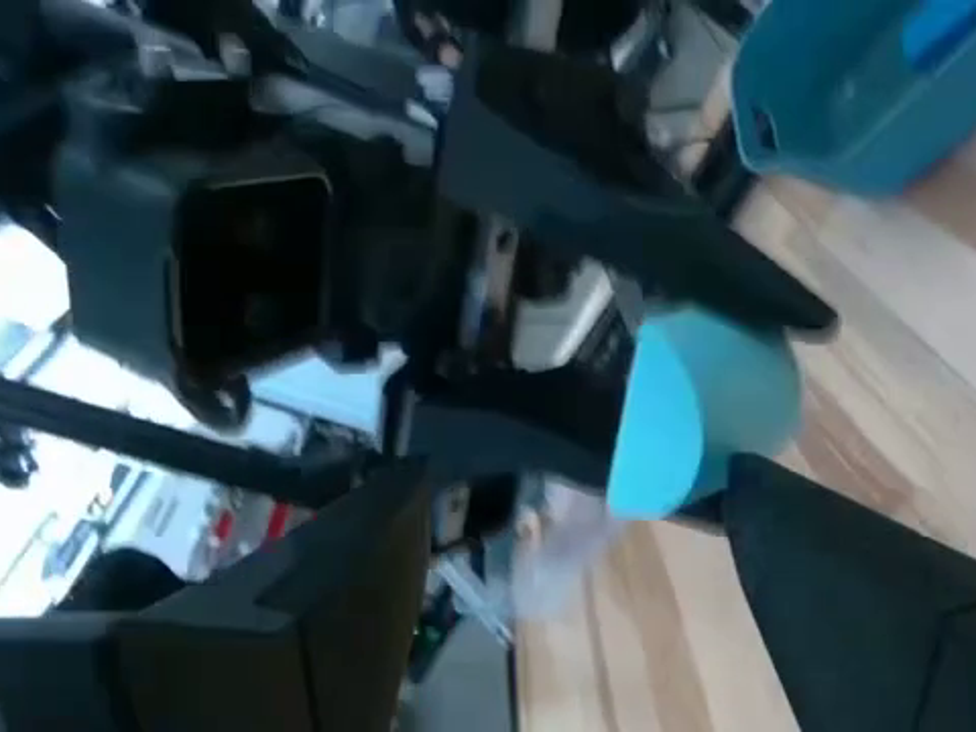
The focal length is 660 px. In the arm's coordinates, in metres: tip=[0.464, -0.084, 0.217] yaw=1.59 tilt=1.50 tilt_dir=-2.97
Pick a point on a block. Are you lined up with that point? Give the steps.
Block: pixel (700, 413)
Where the gripper would land if lowered straight down: (662, 516)
Offset right in the picture: about 0.019 m
Offset up in the picture: about 0.005 m
Picture right, in the arm's axes = (cos(yaw), sin(yaw)) = (cos(1.59), sin(1.59)) = (-0.019, 1.000)
Picture up, in the arm's axes = (-sin(yaw), cos(yaw)) = (-1.000, -0.019)
Move = offset right * picture right + offset up * picture up = 0.019 * (-0.019, 1.000) + 0.005 * (-1.000, -0.019) = (-0.005, 0.019) m
Target = tip + move = (0.464, -0.084) + (-0.005, 0.019) = (0.459, -0.065) m
Length of the move = sqrt((-0.005)^2 + 0.019^2) = 0.01965 m
Lined up (within 0.02 m)? 0.01965 < 0.02, so yes
